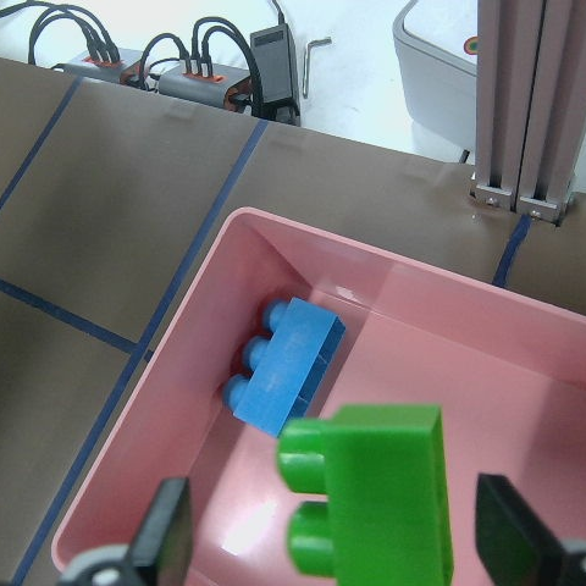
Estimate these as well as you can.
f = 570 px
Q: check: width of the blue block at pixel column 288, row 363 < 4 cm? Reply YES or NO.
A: NO
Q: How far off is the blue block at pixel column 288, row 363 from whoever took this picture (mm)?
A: roughly 395 mm
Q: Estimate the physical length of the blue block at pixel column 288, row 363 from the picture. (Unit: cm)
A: roughly 9.3 cm
